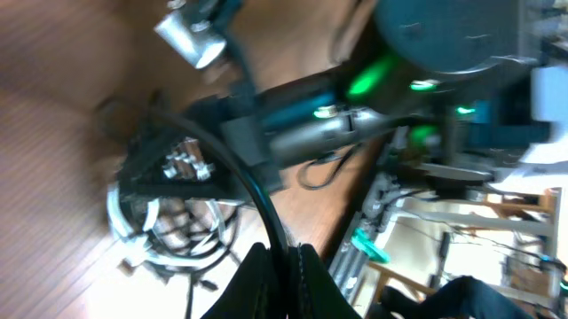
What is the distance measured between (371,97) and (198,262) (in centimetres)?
22.3

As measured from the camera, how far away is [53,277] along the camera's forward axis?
20.8cm

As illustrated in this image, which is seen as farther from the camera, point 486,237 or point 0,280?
point 486,237

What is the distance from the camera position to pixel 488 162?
7.05 inches

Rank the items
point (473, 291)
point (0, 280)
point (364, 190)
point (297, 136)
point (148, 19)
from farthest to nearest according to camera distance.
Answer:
1. point (473, 291)
2. point (364, 190)
3. point (148, 19)
4. point (0, 280)
5. point (297, 136)

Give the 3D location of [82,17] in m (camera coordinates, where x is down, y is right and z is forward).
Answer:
(-0.115, -0.163, 0.228)

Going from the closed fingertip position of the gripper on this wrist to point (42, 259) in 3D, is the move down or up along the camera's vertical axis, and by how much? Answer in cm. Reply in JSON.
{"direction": "down", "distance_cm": 3.8}

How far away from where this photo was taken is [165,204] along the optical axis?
25.7 cm

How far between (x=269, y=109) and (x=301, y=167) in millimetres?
201

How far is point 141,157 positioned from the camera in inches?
7.01

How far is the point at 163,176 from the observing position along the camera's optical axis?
191 mm

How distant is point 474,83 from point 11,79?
28.7cm

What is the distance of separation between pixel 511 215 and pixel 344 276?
8.139 ft

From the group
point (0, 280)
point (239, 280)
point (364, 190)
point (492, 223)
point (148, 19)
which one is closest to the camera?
point (239, 280)

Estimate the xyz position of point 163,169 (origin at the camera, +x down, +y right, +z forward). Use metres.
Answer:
(0.007, -0.082, 0.192)

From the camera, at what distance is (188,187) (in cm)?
18.3

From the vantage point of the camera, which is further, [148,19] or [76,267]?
[148,19]

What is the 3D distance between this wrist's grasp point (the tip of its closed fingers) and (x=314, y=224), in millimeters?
284

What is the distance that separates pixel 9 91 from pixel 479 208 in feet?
9.895

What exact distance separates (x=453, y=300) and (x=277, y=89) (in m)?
1.223

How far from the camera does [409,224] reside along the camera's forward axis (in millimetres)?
2260

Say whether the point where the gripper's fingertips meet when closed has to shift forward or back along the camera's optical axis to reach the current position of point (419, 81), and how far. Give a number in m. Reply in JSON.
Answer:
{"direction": "forward", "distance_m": 0.019}

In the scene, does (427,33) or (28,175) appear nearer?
(427,33)

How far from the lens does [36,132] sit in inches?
8.15

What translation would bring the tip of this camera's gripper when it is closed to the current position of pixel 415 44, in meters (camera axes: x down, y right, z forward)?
(-0.077, 0.050, 0.012)

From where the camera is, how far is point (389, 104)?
0.455ft

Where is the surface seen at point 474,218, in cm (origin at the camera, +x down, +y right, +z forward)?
(45.0, 144.4, 219.2)
